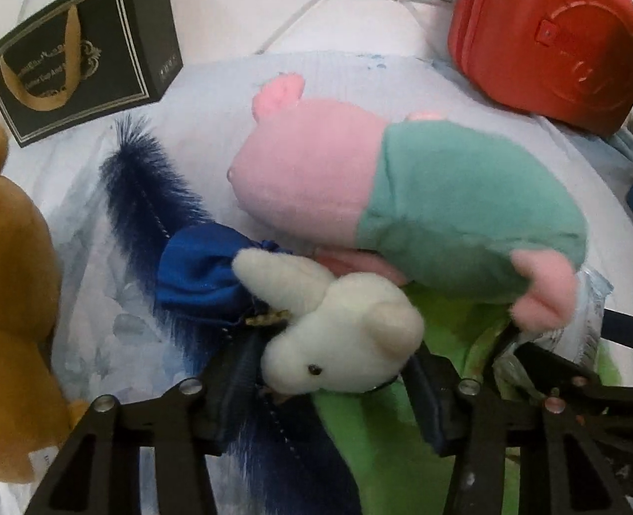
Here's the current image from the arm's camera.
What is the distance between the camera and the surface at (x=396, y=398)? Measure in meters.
0.135 meters
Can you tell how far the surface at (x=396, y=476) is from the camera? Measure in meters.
0.112 meters
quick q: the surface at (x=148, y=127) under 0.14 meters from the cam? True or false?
false
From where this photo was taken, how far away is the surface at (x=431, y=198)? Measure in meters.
0.103 meters
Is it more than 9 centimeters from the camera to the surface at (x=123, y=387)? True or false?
true
